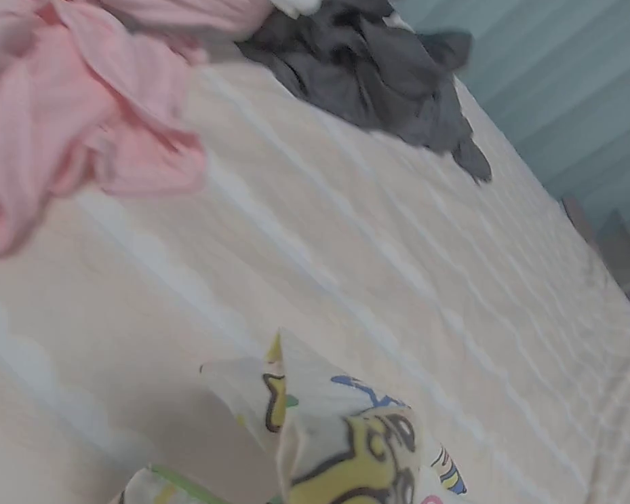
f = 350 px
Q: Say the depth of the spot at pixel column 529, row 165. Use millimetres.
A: 1269
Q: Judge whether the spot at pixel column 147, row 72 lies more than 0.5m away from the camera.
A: No.
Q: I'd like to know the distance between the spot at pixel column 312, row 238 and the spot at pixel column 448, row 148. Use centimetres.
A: 34.2
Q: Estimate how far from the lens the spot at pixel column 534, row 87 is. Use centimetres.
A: 109.1
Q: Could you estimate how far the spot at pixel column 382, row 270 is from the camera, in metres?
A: 0.275
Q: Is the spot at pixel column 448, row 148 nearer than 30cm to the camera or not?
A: No.
